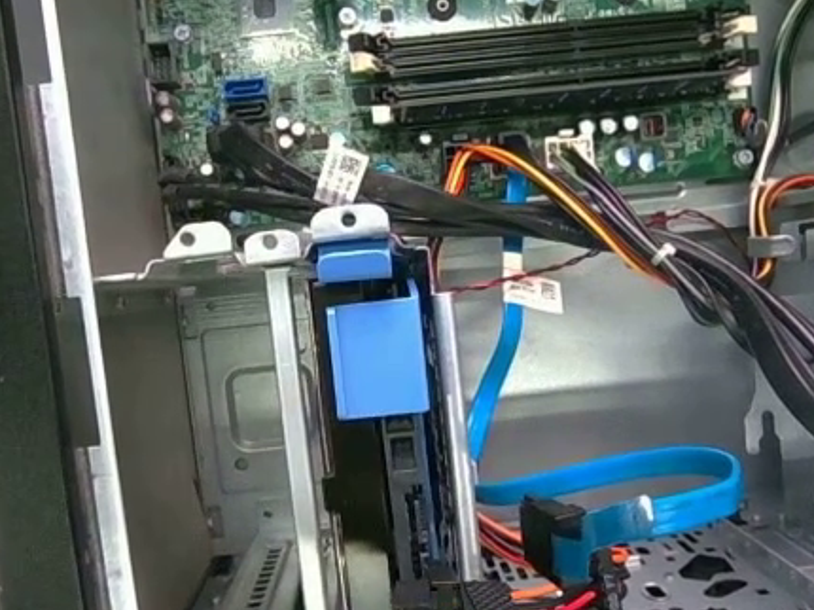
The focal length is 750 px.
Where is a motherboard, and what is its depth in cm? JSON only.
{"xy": [400, 14], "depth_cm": 30.7}
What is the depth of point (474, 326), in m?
0.332
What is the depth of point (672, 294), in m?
0.334
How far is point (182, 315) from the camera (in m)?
0.324
